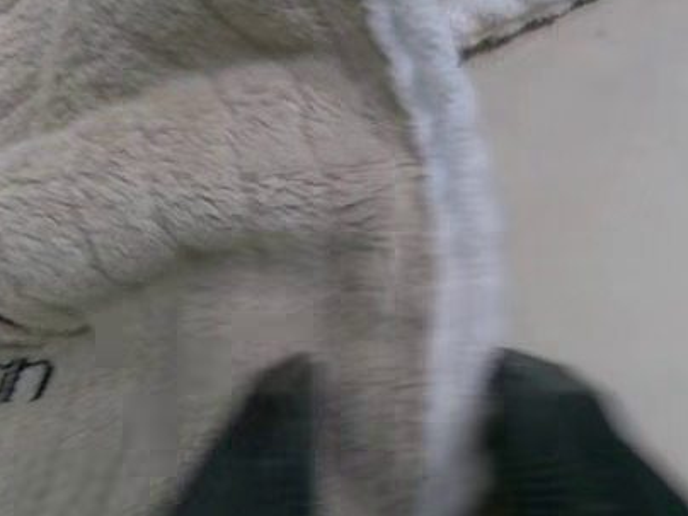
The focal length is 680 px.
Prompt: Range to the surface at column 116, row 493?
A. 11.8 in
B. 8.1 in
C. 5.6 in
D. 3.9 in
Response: D

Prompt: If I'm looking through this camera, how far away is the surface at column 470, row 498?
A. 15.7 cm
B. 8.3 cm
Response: B

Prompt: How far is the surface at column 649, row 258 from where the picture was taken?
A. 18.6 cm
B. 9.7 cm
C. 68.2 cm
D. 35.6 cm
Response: B

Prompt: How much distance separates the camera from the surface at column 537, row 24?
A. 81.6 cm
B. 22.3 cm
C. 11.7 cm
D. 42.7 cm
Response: C

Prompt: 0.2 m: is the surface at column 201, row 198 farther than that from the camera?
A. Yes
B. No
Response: B

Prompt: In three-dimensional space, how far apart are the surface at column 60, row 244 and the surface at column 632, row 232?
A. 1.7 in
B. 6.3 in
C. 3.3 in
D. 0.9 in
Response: C

